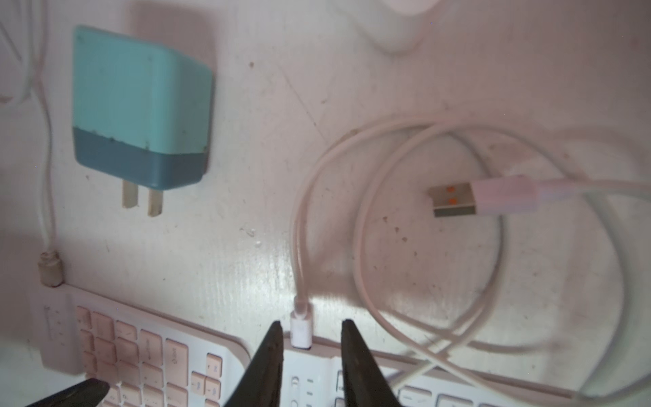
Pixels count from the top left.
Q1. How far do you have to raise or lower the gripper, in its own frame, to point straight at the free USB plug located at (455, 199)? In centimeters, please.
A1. In the gripper frame, the vertical correction needed to align with the free USB plug located at (455, 199) is 5.0 cm up.

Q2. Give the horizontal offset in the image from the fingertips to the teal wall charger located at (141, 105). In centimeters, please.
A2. 6.0 cm to the left to line up with the teal wall charger located at (141, 105).

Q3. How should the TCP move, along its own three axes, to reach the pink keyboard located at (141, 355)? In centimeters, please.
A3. Measured from the fingertips in gripper coordinates, the pink keyboard located at (141, 355) lies 10.6 cm to the left, 5.1 cm down and 2.2 cm forward.

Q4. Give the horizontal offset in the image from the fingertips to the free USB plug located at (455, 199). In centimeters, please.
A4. 5.3 cm to the right to line up with the free USB plug located at (455, 199).

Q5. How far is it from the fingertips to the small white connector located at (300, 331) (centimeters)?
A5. Around 2.0 cm, I'd say.

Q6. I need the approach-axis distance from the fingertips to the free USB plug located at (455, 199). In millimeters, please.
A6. Close to 16 mm.

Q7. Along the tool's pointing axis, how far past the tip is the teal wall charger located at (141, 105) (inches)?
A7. Around 0.8 in forward.

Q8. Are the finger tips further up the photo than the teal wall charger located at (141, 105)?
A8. No.

